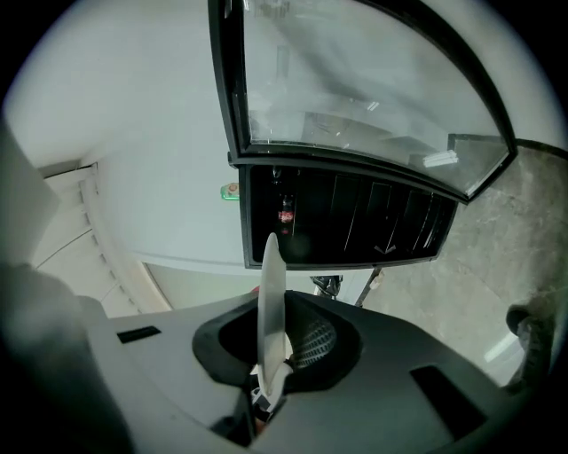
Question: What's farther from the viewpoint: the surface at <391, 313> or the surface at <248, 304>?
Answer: The surface at <391, 313>

